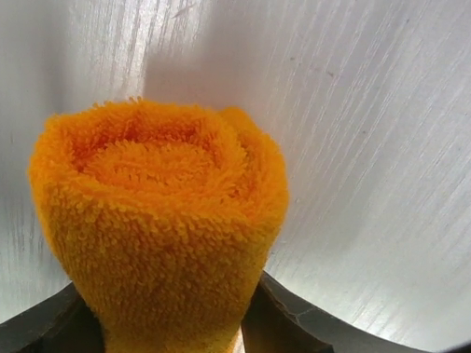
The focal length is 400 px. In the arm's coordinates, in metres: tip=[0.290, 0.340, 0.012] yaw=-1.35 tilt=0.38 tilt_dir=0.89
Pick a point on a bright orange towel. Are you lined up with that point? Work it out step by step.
Bright orange towel: pixel (159, 179)
Going straight down, the gripper lands at: (173, 267)
Error right in the image ≈ 0.003 m
Error up in the image ≈ 0.050 m
Image right, in the arm's axes = (cos(yaw), sin(yaw)) = (cos(-1.35), sin(-1.35)) = (0.219, -0.976)
Image up, in the arm's axes = (-sin(yaw), cos(yaw)) = (0.976, 0.219)
Move = error right × image right + error up × image up = 0.003 × (0.219, -0.976) + 0.050 × (0.976, 0.219) = (0.049, 0.008) m
Target = tip + move = (0.290, 0.340) + (0.049, 0.008) = (0.339, 0.348) m
Length of the move = √(0.049² + 0.008²) = 0.050 m
Lined up (within 0.02 m)? 0.050 ≥ 0.02, so no
